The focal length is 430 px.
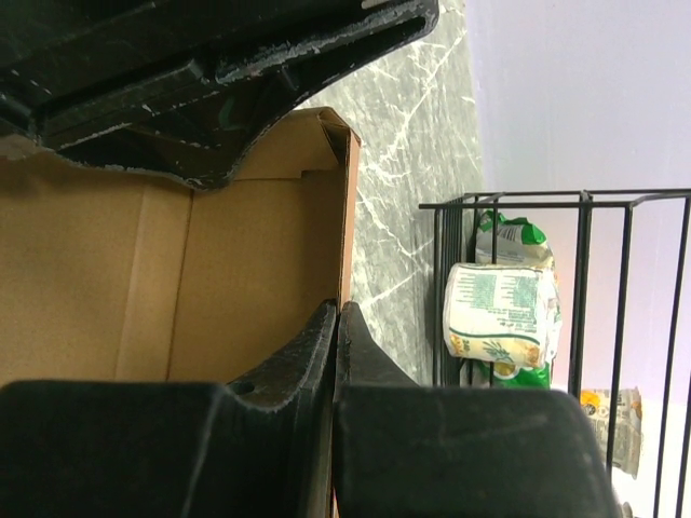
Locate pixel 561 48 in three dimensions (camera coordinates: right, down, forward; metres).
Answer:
(0.262, -0.263, 0.529)

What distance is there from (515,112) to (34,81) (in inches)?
24.22

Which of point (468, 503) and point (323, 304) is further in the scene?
point (323, 304)

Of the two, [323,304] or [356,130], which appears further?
[356,130]

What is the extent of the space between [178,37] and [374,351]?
0.074m

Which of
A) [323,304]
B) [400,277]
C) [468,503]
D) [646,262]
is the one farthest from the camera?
[646,262]

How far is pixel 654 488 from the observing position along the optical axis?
1.915 ft

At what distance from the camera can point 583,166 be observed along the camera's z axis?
23.20 inches

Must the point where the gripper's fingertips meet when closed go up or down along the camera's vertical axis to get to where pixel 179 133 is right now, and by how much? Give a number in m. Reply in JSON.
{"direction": "up", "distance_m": 0.054}

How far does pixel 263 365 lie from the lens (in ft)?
0.294

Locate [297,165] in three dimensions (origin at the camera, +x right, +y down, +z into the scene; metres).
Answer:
(-0.021, -0.035, 0.162)

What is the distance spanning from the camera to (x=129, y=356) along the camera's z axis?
16.3 centimetres

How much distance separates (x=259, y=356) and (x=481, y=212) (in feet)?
1.531

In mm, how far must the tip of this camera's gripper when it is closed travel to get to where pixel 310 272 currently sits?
22

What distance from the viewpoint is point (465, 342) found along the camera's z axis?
16.51 inches

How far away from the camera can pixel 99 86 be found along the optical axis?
0.287 feet

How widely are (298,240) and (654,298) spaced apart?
25.74 inches

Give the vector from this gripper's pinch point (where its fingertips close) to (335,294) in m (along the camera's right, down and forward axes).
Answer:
(-0.002, -0.004, 0.011)

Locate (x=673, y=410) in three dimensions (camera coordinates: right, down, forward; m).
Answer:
(0.510, 0.246, 0.670)

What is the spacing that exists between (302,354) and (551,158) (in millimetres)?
611

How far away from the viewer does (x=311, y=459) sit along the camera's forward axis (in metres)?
0.066

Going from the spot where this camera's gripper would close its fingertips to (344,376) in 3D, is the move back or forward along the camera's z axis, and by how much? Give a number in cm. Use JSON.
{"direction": "back", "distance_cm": 6.7}

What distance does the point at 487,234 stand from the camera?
1.794 ft

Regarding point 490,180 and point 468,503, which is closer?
point 468,503

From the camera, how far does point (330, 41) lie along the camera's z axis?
0.087 m

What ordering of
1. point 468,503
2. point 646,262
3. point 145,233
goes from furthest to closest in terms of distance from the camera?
point 646,262, point 145,233, point 468,503

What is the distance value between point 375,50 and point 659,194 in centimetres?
43.9
